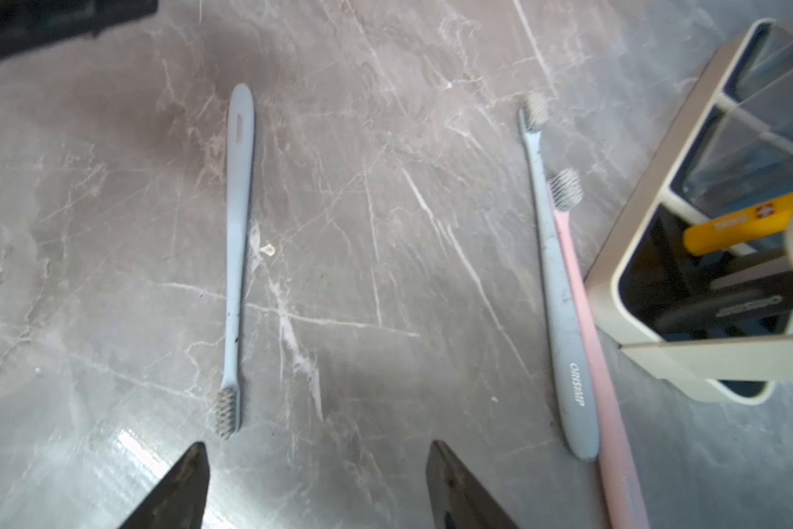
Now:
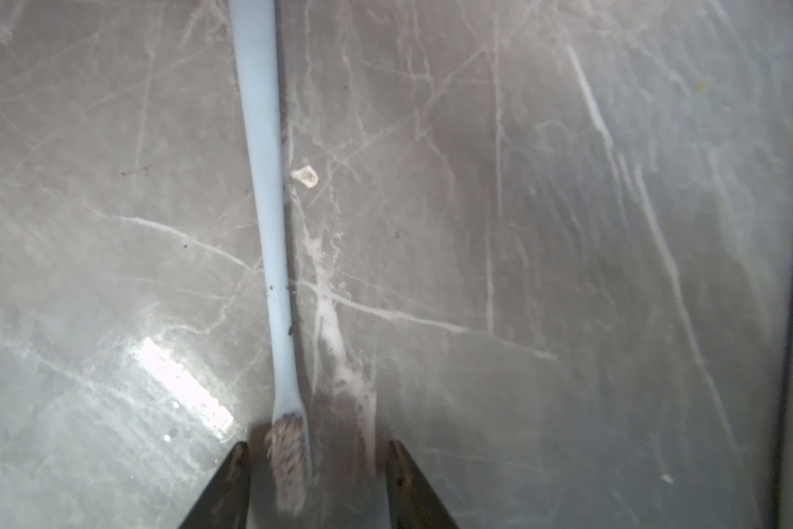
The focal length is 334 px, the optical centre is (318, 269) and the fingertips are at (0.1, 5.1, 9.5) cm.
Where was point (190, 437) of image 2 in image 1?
[208, 410]
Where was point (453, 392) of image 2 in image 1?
[363, 362]
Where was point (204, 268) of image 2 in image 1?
[213, 307]
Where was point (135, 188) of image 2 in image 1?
[170, 266]
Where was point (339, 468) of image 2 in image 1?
[301, 417]
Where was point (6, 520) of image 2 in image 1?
[92, 480]
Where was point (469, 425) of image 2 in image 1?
[374, 381]
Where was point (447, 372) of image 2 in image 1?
[358, 351]
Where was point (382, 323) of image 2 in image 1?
[318, 326]
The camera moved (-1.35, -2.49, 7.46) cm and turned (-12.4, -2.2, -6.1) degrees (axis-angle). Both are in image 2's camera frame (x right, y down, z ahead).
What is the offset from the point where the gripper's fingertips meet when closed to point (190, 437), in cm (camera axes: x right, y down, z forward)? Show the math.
Match in image 1: (208, 410)
Lens distortion: small
Corrected for the turn = (208, 410) rotated by (12.4, 2.2, 6.1) degrees = (219, 319)
Parallax in y = 319 - 437 = -118 px
Pixels from centre = 319 - 269 = 50 px
Depth = (focal length × move down - pixels from centre × move ahead) / parallax = (334 × (-2.49) - 50 × 7.46) / (-118) = (-831.66 - 373) / (-118) = -1204.66 / (-118) = 10.2 cm
Right of the camera ≈ -3.9 cm
Down from the camera ≈ 4.8 cm
From the fingertips = (right, down, depth) - fingertips = (-3.9, 4.8, 10.2) - (0.1, 5.1, 9.5) = (-4.0, -0.3, 0.7) cm
Is that point where the fingertips would close? maybe
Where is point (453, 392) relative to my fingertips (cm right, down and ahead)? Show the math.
Match in image 1: (363, 362)
Lens distortion: small
Corrected for the turn = (363, 362) rotated by (12.4, 2.2, 6.1) degrees = (368, 293)
Parallax in y = 293 - 392 = -99 px
Pixels from centre = 293 - 269 = 24 px
Depth = (focal length × move down - pixels from centre × move ahead) / parallax = (334 × (-2.49) - 24 × 7.46) / (-99) = (-831.66 - 179.04) / (-99) = -1010.7 / (-99) = 10.2 cm
Right of the camera ≈ 4.1 cm
Down from the camera ≈ 3.5 cm
From the fingertips = (right, down, depth) - fingertips = (4.1, 3.5, 10.2) - (0.1, 5.1, 9.5) = (4.0, -1.6, 0.7) cm
Is that point where the fingertips would close? maybe
